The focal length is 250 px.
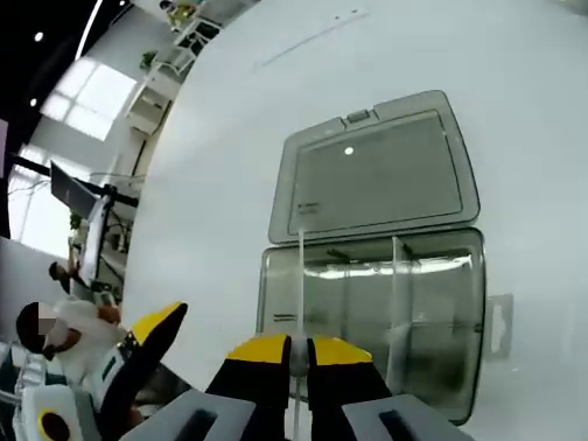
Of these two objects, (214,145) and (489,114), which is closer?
(489,114)

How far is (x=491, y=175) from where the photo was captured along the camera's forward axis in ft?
0.471

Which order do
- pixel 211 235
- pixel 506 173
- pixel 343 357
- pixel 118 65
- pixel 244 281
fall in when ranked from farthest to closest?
1. pixel 118 65
2. pixel 211 235
3. pixel 244 281
4. pixel 506 173
5. pixel 343 357

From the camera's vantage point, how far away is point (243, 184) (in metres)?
0.327

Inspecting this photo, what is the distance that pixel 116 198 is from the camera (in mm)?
777

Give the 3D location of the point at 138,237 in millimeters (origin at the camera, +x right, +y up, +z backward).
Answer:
(-433, -45, -587)

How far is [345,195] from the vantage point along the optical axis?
7.52 inches

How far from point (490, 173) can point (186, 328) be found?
0.419 metres

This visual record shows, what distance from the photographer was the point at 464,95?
0.168 metres

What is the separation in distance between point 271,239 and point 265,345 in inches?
4.79

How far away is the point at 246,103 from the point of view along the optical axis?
1.311 feet

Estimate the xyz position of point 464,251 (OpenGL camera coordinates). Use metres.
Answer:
(0.122, -0.021, -0.145)

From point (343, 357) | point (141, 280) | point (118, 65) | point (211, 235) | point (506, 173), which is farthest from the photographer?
point (118, 65)

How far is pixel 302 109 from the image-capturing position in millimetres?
296

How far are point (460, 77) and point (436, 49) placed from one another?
5.7 cm

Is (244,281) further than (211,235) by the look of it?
No

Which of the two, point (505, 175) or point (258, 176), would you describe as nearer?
point (505, 175)

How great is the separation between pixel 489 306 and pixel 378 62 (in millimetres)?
280

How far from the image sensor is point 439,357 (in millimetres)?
133

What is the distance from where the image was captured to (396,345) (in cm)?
14.2

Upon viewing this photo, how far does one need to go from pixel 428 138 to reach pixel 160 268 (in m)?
0.483

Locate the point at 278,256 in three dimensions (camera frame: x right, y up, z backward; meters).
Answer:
(-0.013, -0.030, -0.203)

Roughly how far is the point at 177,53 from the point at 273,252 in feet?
11.662
